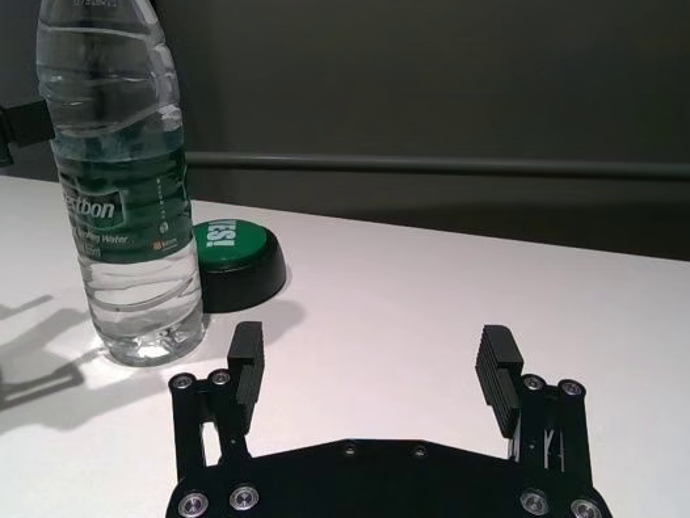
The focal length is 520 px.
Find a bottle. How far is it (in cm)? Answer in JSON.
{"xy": [122, 177], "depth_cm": 24.3}
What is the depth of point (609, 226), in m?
0.934
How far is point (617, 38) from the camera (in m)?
0.776
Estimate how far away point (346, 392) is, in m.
0.282
